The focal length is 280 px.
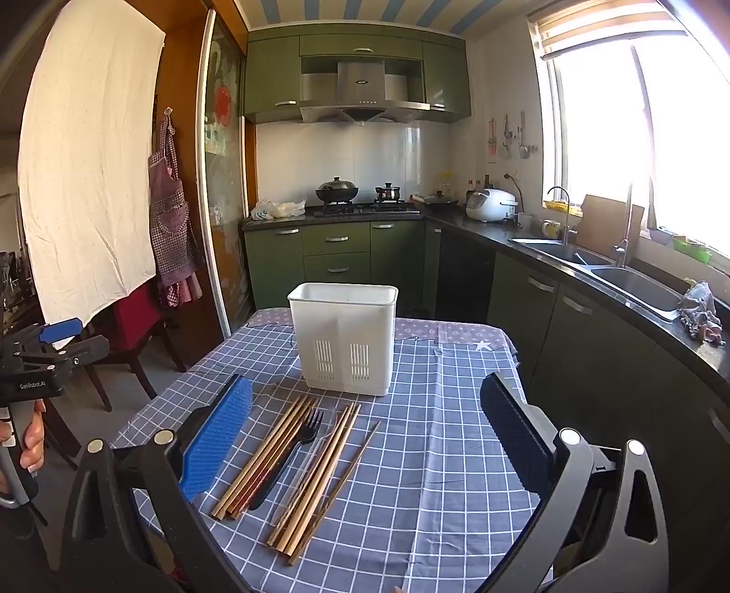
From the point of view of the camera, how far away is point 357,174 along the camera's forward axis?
7.190 ft

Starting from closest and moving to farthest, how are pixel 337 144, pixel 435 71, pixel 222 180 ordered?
pixel 222 180 < pixel 435 71 < pixel 337 144

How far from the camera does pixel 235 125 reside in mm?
1509

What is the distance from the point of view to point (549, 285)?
0.779 metres

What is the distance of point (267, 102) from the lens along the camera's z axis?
1.543m

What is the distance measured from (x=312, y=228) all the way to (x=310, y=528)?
177.2 centimetres

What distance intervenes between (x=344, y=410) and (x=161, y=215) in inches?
50.97

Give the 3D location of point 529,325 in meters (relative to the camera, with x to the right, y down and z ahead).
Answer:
(0.612, 0.091, 0.905)

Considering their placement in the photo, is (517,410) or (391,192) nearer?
(517,410)

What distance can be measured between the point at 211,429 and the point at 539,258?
102.4 centimetres

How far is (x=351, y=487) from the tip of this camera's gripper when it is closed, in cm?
21.8

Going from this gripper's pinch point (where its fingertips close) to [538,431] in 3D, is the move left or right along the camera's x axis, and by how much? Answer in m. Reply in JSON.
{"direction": "right", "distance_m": 0.050}

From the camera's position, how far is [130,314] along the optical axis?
1.014 metres

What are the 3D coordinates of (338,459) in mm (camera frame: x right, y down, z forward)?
(-30, 192, 303)

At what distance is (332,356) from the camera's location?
0.388 m

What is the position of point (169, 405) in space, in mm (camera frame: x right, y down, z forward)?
(-322, 173, 363)

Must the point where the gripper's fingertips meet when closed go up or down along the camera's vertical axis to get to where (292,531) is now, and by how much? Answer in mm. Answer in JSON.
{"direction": "down", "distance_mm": 195}

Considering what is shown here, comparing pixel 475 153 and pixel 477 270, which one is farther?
pixel 475 153

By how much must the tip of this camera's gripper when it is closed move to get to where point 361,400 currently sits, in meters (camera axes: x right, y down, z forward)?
(-0.003, 0.111, 0.271)

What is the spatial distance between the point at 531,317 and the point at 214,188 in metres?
1.628

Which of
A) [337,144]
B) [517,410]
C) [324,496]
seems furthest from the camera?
[337,144]

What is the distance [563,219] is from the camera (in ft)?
3.953

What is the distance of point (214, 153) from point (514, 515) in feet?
5.831

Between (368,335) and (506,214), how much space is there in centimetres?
157.3

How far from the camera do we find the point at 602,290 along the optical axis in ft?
1.817

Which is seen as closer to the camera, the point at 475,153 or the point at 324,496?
the point at 324,496

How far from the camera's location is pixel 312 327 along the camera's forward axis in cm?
37.4
